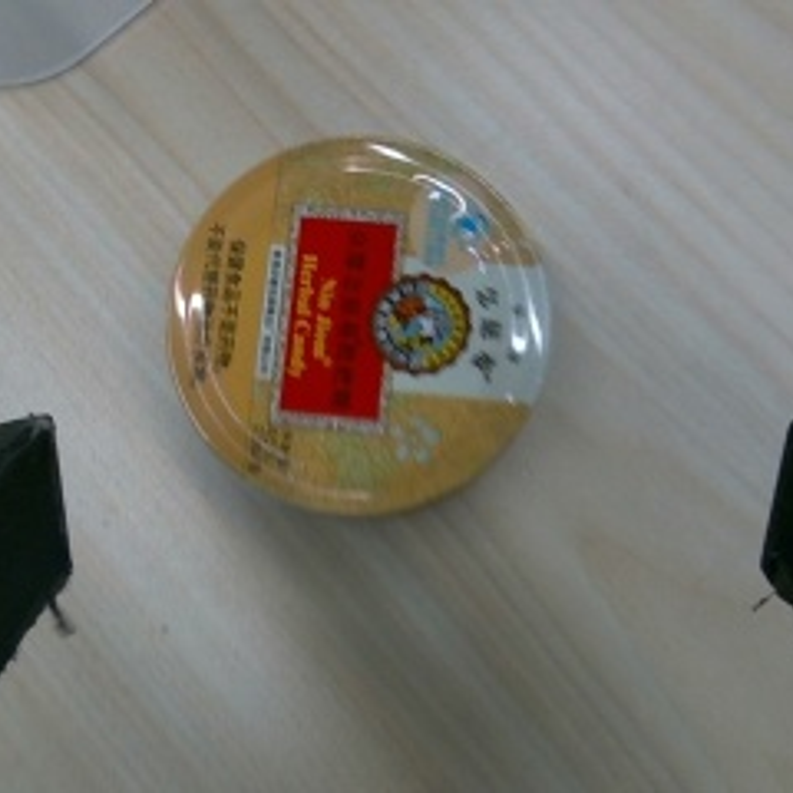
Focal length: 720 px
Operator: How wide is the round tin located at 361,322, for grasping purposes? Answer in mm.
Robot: 71
